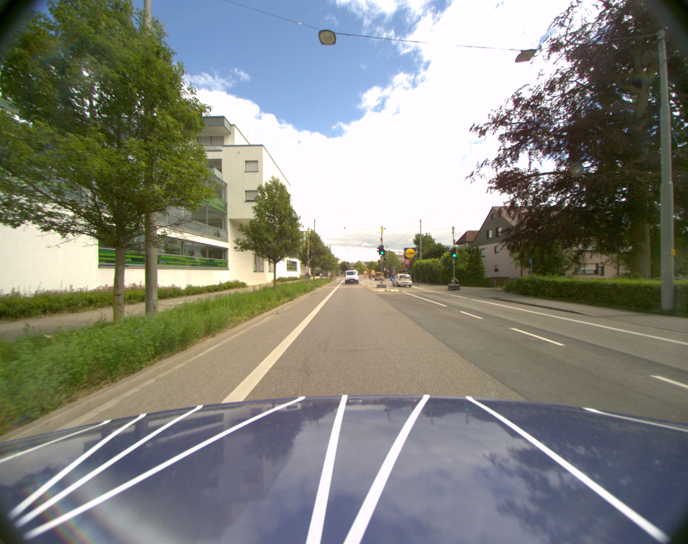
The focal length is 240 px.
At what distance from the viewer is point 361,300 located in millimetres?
15051

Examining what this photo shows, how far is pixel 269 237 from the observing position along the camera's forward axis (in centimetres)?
1423

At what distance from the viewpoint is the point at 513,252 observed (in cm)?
2042

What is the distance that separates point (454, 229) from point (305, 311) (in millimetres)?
17828

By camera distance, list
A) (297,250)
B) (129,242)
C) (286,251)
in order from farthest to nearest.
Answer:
(297,250)
(286,251)
(129,242)

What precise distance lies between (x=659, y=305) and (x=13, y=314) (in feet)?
71.3

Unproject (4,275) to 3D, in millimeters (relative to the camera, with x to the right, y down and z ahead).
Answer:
(-11736, 21, 8315)

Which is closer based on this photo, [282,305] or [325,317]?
[325,317]

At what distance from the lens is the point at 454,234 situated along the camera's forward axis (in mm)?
22764

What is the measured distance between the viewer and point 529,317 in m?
10.1

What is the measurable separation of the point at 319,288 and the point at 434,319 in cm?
1855

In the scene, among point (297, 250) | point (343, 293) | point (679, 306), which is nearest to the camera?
point (679, 306)

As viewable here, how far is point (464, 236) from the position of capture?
46472mm

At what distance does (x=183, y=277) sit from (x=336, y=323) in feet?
47.7

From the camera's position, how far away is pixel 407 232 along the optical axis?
2289 cm

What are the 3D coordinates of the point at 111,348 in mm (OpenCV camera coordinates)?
(-3253, 1029, 3367)

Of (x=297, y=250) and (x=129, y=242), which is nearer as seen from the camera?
(x=129, y=242)

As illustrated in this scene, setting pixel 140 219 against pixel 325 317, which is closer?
pixel 140 219

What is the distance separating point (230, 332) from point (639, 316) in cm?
1470

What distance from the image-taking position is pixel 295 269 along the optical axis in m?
52.2

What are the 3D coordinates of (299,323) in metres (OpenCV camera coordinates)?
(-1.59, 1.67, 8.31)

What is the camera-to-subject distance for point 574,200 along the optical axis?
18.6 meters

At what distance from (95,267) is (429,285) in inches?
1310
